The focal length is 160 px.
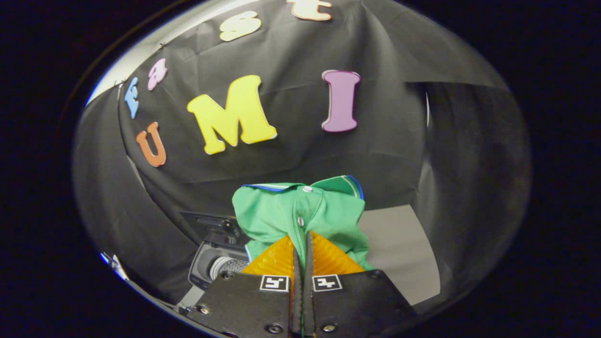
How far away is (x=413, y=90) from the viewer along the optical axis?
0.39 meters

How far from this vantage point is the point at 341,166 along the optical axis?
0.62 meters

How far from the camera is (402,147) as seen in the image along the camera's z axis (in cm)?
52.3

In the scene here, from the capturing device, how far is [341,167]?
624 mm

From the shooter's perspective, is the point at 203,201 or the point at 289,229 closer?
the point at 289,229

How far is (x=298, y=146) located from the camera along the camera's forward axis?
0.60 m

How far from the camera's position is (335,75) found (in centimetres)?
43.5

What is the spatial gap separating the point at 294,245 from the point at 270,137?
527 millimetres

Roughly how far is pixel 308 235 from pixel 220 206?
877 mm

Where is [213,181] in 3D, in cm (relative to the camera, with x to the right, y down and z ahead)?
(-45.8, 7.0, 72.1)

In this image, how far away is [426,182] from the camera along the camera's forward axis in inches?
20.52

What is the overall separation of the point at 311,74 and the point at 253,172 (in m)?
0.52

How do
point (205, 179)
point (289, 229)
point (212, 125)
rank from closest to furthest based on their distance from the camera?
point (289, 229) < point (212, 125) < point (205, 179)

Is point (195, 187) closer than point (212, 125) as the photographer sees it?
No

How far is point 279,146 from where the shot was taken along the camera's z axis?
60.2 cm

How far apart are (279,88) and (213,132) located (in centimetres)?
34.9

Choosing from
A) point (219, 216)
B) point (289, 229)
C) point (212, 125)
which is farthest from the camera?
point (212, 125)

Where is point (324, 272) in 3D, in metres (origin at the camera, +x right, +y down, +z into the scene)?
(0.014, 0.073, 0.074)

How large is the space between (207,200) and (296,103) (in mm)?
797

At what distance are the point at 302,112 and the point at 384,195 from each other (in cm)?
54.0

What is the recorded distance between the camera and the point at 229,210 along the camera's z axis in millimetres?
845

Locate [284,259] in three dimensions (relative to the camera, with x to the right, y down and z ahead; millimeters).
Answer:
(-12, 73, 91)
